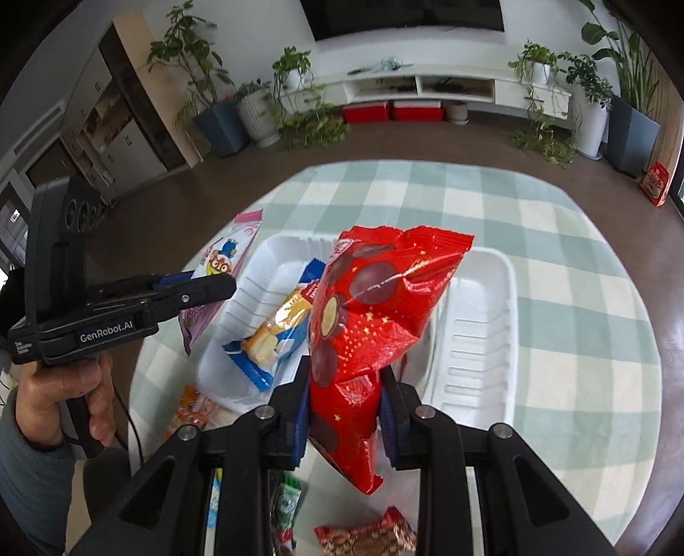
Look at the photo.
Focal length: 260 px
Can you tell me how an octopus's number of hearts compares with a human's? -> An octopus has three hearts, while a human has just one.
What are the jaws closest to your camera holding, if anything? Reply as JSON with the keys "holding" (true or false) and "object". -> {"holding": true, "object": "shiny red packet"}
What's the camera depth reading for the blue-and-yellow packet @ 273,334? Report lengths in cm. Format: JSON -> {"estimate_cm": 21.2}
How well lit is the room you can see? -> Well lit, fairly evenly
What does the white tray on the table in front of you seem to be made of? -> Thin plastic
